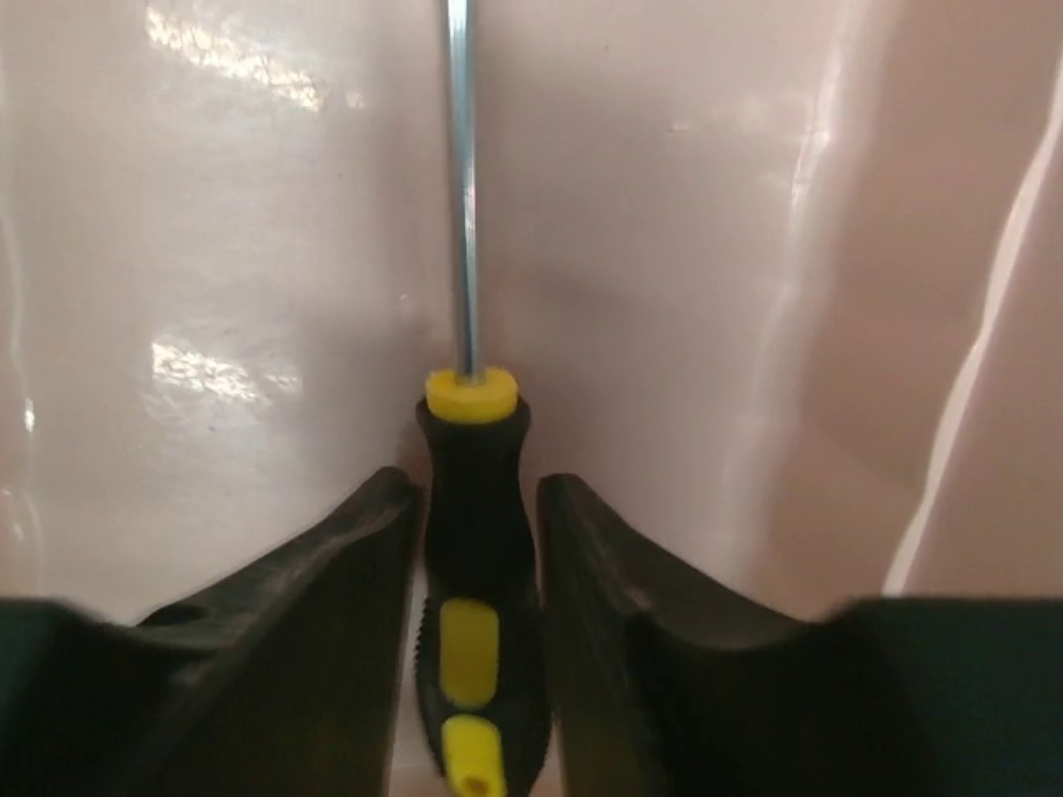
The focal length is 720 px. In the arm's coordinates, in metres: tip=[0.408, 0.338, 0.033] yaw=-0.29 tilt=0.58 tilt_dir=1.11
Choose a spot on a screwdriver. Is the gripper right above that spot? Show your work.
Screwdriver: pixel (472, 558)
Going straight down, the gripper lands at: (477, 483)
Gap right in the image: about -0.003 m
Gap up in the image: about -0.005 m
Image right, in the arm's axes = (cos(yaw), sin(yaw)) = (cos(-0.29), sin(-0.29)) = (0.958, -0.286)
Image up, in the arm's axes = (-sin(yaw), cos(yaw)) = (0.286, 0.958)
Move = gap right * image right + gap up * image up = -0.003 * (0.958, -0.286) + (-0.005) * (0.286, 0.958) = (-0.004, -0.004) m
New position = tip + move = (0.408, 0.338) + (-0.004, -0.004) = (0.404, 0.334) m
Distance to move = sqrt((-0.004)^2 + (-0.004)^2) = 0.006 m
Lined up (within 0.02 m)? 0.006 < 0.02, so yes
